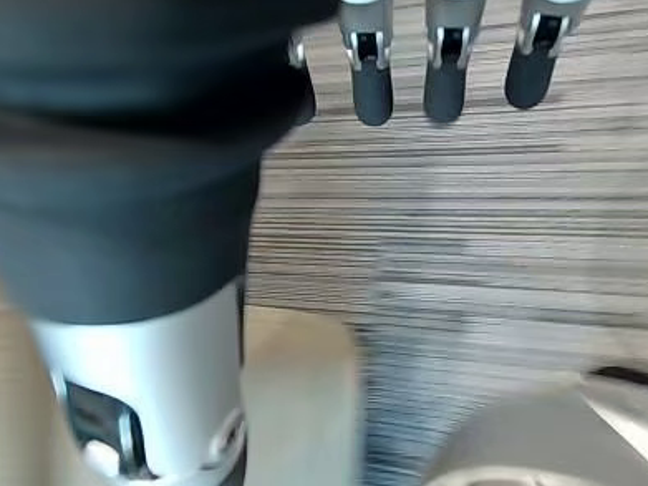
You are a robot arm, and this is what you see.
What's the depth to the spot at (401,239)? Answer in a sentence.
Answer:
Seen from the camera, the spot at (401,239) lies at a depth of 0.640 metres.
At what distance from the camera does the spot at (599,102) appear? Answer in a sentence.
Answer:
The depth at the spot at (599,102) is 0.573 metres.
The spot at (133,423) is how far from the camera? Answer in a sentence.
Answer:
The picture puts the spot at (133,423) at a depth of 0.074 metres.
How far is the spot at (615,174) from the spot at (599,102)? Answer in a sentence.
Answer:
The spot at (615,174) and the spot at (599,102) sit about 0.088 metres from each other.
Where along the depth axis is the spot at (615,174), counting from the camera? Answer in a sentence.
Answer:
The depth at the spot at (615,174) is 0.555 metres.
Tell me how far into the scene the spot at (299,475) sits, measured from the camera. Answer in a sentence.
Answer:
The picture puts the spot at (299,475) at a depth of 0.484 metres.
If you stretched a string from the spot at (299,475) straight to the spot at (410,121), how long would it be? Answer in a sentence.
Answer:
The distance separating the spot at (299,475) and the spot at (410,121) is roughly 0.429 metres.
